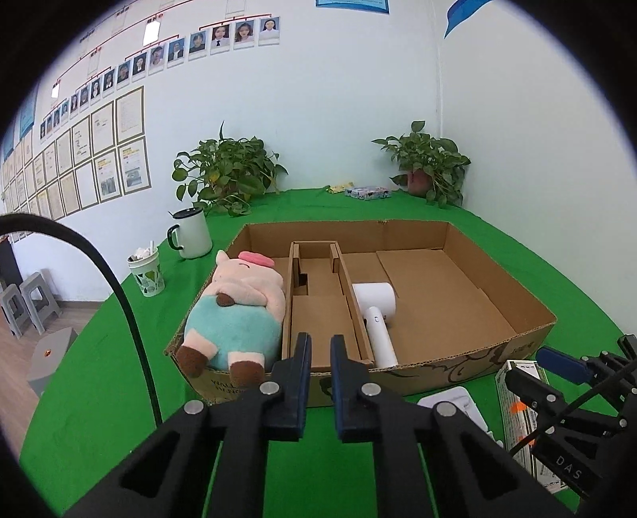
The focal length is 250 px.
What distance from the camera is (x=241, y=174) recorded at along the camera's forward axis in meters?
0.891

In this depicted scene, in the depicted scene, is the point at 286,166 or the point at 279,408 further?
the point at 286,166

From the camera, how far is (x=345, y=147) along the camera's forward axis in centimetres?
110.5

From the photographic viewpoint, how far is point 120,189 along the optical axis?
108.8 centimetres

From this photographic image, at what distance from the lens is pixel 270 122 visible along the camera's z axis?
101.6 centimetres

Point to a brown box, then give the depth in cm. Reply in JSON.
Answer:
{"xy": [498, 279], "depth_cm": 32.6}

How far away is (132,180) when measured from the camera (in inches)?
42.33

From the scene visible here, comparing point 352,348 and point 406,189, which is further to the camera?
point 406,189

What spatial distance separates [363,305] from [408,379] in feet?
0.368

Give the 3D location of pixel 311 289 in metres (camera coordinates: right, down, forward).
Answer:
(-0.012, 0.017, 0.338)

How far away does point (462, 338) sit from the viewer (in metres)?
0.286

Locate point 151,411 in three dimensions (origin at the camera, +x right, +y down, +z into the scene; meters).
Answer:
(-0.189, 0.149, 0.196)

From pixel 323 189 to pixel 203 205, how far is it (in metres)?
0.582

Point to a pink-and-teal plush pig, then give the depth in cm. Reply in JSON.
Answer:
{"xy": [235, 310], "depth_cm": 21.0}

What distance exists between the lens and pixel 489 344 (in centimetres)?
26.9

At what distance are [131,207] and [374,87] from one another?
5.045 ft

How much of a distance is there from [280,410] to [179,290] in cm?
41.5

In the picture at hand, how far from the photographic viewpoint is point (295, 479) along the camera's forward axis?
15.4 cm

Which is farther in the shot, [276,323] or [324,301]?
[324,301]
